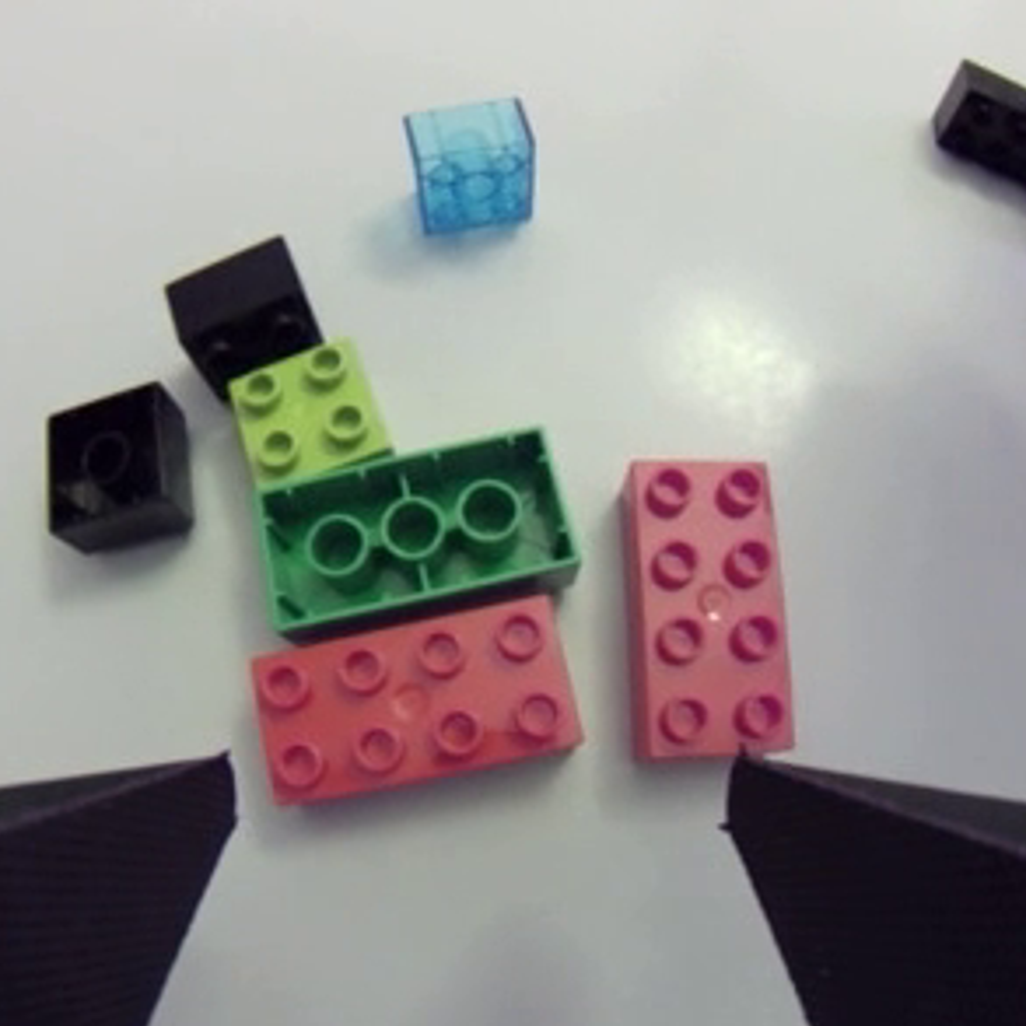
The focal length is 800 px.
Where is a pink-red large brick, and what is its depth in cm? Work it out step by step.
Location: (709, 653)
Opposite edges: (700, 464), (714, 754)
Apparent size = sqrt((714 - 700)**2 + (754 - 464)**2) = 290 px
True size ~ 6.1 cm
Depth = focal length * true size / apparent size = 800 * 6.1 / 290 = 16.8 cm
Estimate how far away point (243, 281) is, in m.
0.169
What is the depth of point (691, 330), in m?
0.196
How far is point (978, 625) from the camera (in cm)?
17.3
